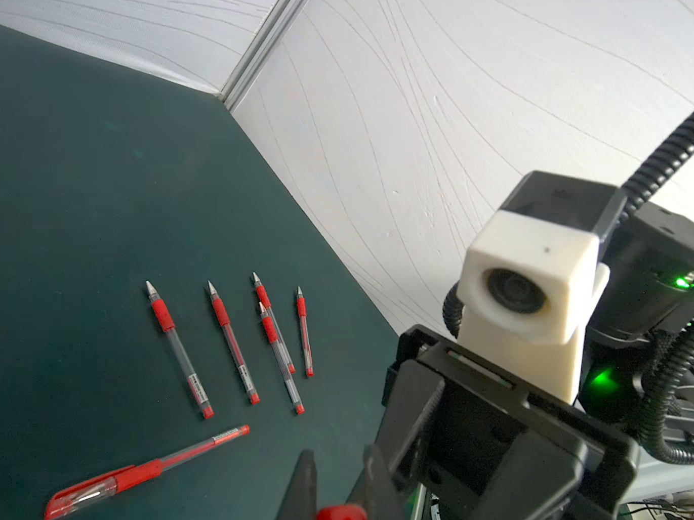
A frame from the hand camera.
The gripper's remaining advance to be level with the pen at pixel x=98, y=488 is 3 inches.
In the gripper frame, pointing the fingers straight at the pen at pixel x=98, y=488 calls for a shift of 6 inches to the left and 5 inches down.
